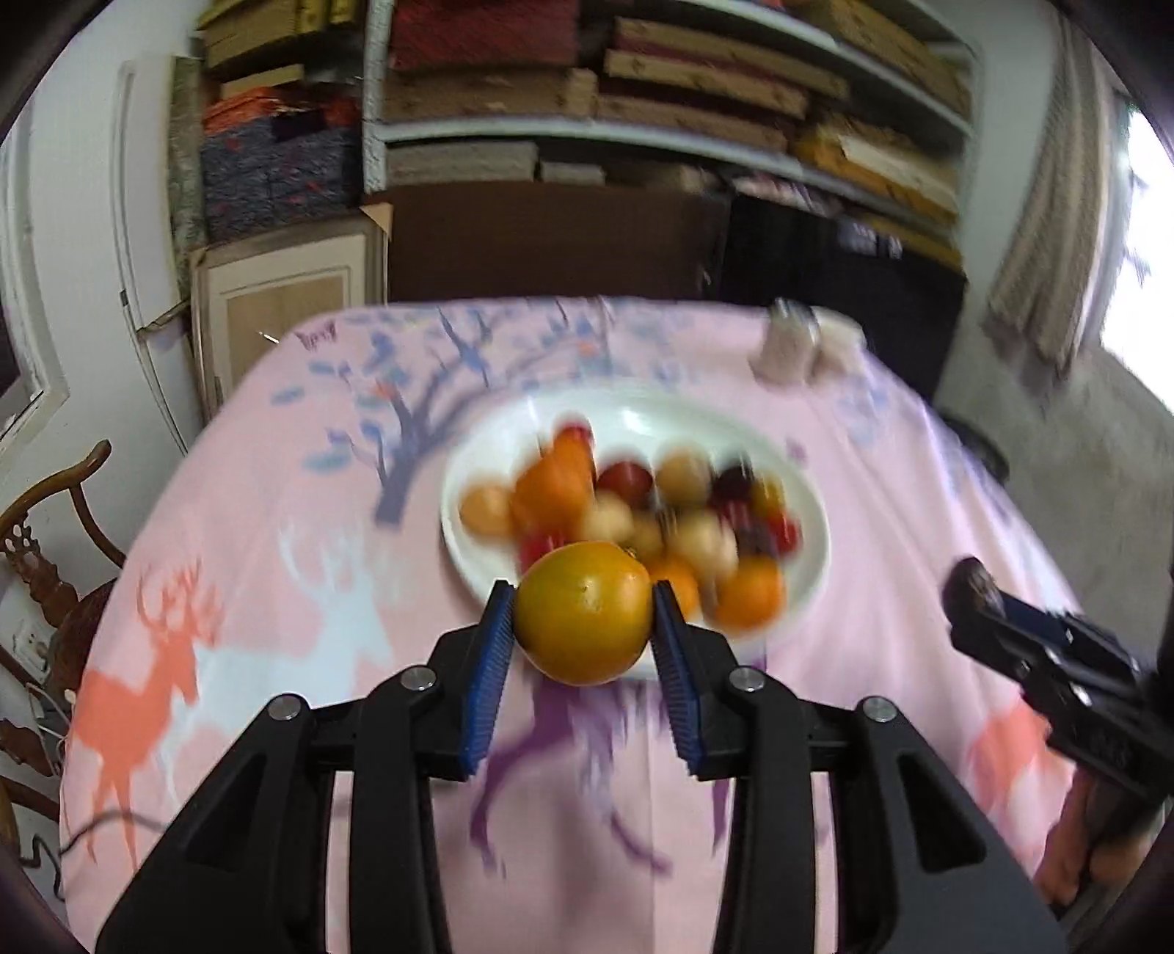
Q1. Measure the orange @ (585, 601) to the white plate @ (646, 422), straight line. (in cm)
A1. Around 28.7 cm.

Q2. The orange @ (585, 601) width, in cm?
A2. Around 3.5 cm.

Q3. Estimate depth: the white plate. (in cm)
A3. Around 37.7 cm.

